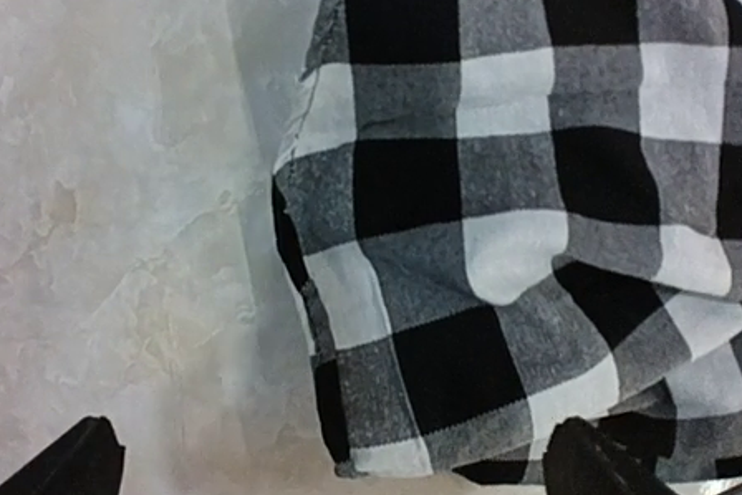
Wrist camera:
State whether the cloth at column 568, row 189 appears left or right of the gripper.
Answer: Right.
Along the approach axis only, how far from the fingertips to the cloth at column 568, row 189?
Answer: 4.3in.
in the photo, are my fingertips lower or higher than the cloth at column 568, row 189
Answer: Lower.
